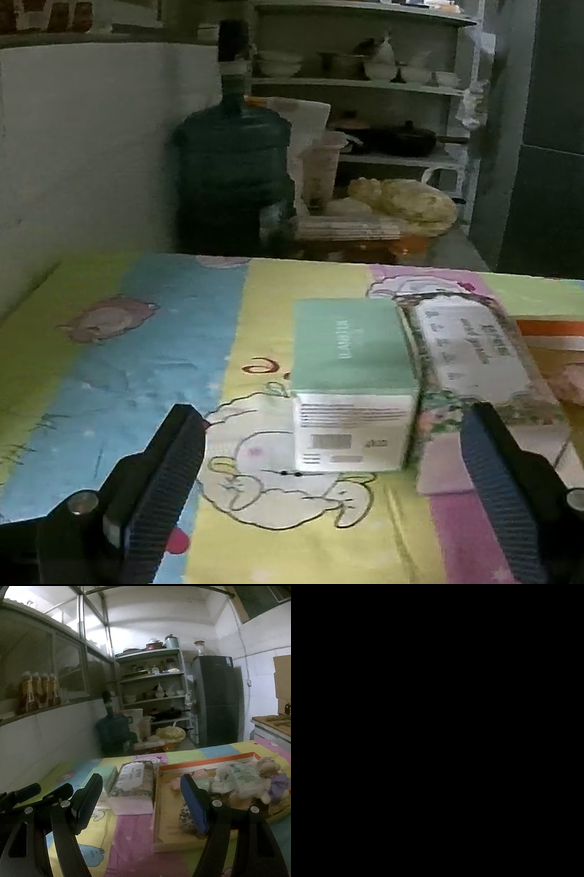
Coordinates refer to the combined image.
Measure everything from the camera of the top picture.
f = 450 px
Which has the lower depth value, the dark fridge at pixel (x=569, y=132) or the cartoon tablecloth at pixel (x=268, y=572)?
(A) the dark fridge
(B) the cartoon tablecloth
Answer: B
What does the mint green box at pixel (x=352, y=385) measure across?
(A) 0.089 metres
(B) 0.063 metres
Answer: B
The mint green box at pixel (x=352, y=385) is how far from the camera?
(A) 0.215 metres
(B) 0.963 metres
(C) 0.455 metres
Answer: A
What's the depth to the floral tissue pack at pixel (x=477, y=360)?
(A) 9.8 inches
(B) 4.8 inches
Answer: A
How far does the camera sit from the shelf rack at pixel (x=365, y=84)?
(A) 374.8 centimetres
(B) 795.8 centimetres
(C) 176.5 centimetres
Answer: C
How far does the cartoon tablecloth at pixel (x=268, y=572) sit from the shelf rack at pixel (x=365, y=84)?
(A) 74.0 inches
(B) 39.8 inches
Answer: A
